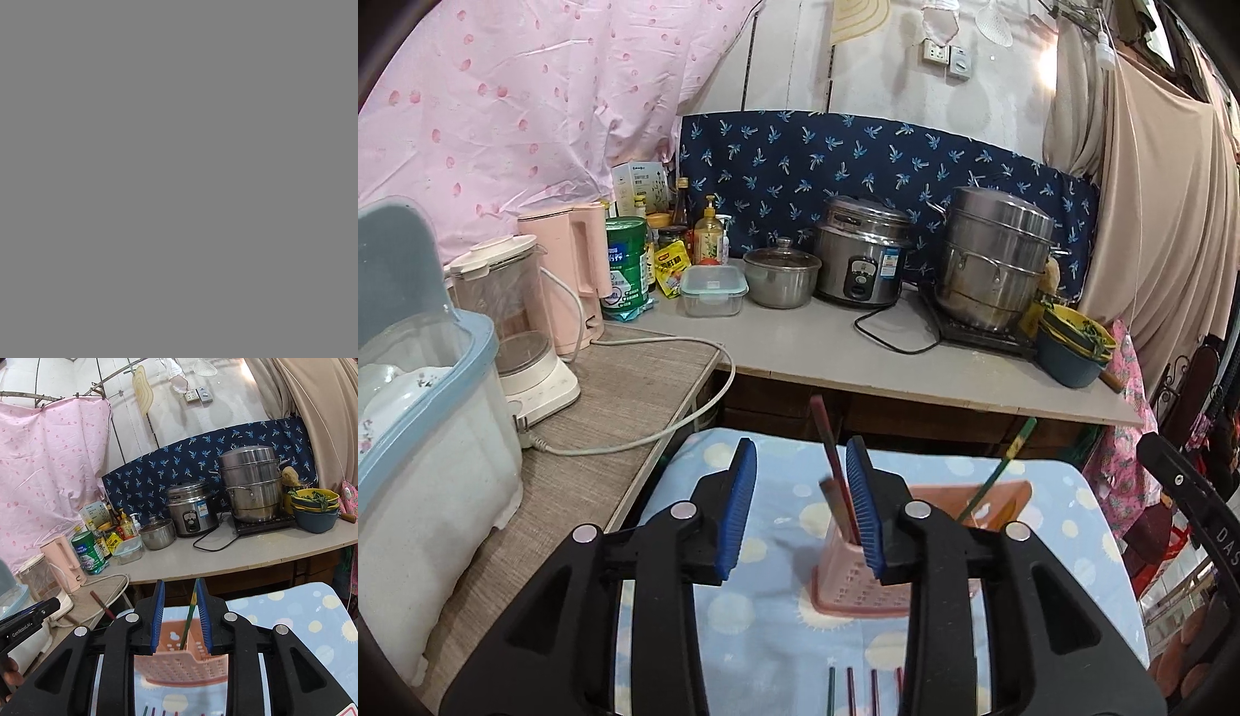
Prompt: Need depth of the pink kettle @ (x=570, y=276) from the camera.
1: 4.6 centimeters 2: 20.7 centimeters 3: 43.8 centimeters 4: 9.7 centimeters
Response: 3: 43.8 centimeters

Prompt: How far does the camera sit from the spotted cloth @ (x=755, y=634)?
1: 41.7 centimeters 2: 23.8 centimeters
Response: 2: 23.8 centimeters

Prompt: Please tell me the depth of the pink holder @ (x=854, y=573) as seen from the camera.
1: 11.8 centimeters 2: 21.8 centimeters
Response: 2: 21.8 centimeters

Prompt: If you measured straight from the pink kettle @ (x=570, y=276) to the pink holder @ (x=854, y=573) with a ruler, what would you get?
1: 33.3 centimeters 2: 54.7 centimeters 3: 20.2 centimeters
Response: 2: 54.7 centimeters

